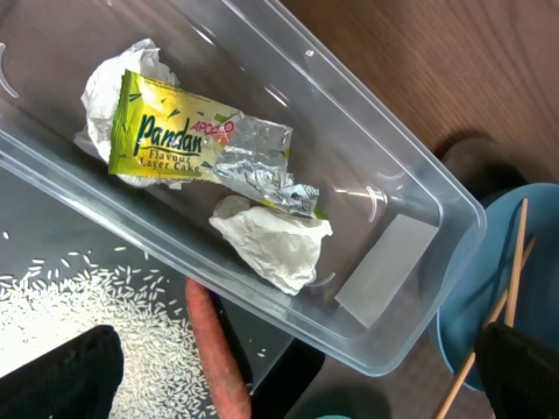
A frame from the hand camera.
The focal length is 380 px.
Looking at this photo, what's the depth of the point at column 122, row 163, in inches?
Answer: 8.5 inches
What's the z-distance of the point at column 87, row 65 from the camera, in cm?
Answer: 24.9 centimetres
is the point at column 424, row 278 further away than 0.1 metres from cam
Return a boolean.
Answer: True
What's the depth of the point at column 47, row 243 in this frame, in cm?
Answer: 25.7 centimetres
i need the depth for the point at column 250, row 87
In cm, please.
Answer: 28.2 centimetres
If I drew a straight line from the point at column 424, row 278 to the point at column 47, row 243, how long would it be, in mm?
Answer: 257 millimetres
